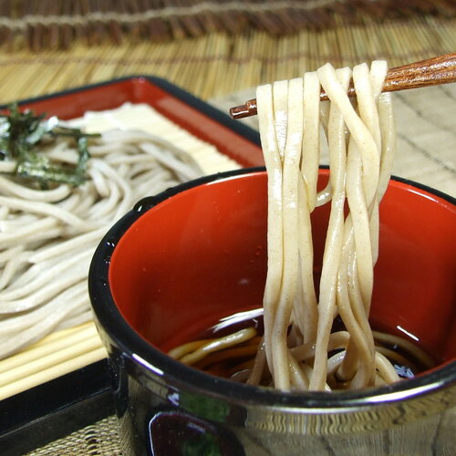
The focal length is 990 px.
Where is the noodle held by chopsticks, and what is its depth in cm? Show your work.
Location: (347, 233)
Endpoints: (316, 389), (330, 67)
Size in the image = √((330 − 316)² + (389 − 67)²) = 322 px
Actual size ≈ 8.0 cm
Depth = focal length × actual size / size in the image = 990 × 8.0 / 322 = 24.6 cm
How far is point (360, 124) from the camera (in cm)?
23.8
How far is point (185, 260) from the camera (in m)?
0.275
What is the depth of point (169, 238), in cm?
26.6
